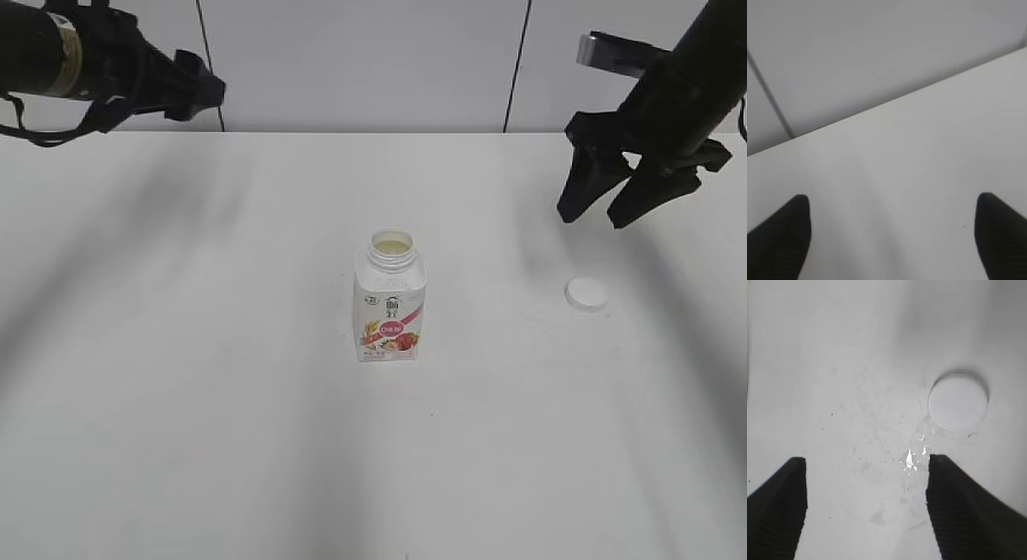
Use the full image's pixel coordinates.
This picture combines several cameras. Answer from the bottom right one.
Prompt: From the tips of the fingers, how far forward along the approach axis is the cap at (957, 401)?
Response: 9.3 centimeters from the fingertips.

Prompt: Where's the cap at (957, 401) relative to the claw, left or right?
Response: Right, that's it.

